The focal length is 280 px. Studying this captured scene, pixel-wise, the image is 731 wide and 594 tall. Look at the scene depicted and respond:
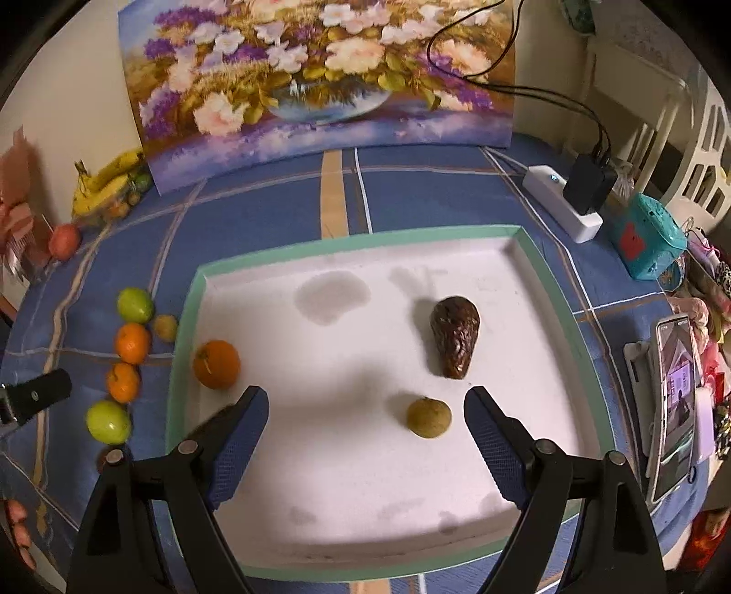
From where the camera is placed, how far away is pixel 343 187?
0.291m

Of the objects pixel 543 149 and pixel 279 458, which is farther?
pixel 543 149

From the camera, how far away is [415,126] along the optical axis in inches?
13.07

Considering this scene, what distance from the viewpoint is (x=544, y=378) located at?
0.174m

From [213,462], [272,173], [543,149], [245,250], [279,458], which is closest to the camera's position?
[213,462]

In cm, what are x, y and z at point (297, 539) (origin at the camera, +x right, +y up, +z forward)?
(-4.2, -14.3, 13.1)

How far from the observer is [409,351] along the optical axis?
0.636ft

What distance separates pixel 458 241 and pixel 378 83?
261mm

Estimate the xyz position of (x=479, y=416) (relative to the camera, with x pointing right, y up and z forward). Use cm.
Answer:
(4.3, -3.8, 9.3)

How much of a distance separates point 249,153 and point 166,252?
0.620 ft

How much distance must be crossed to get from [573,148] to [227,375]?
0.672 metres

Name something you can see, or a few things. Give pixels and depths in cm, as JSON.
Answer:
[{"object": "power strip", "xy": [562, 206], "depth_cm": 24.9}, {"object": "small yellow-green fruit", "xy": [428, 417], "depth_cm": 14.9}, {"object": "flower painting", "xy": [315, 78], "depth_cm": 27.0}, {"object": "dark brown fruit", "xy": [455, 336], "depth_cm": 17.0}]

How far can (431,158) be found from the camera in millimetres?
330

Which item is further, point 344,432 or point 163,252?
point 163,252

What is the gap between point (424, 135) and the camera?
1.122ft

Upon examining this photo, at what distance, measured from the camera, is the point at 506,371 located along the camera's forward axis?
0.180 meters

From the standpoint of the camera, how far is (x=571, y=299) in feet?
0.683

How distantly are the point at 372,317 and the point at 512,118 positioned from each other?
1.297 ft
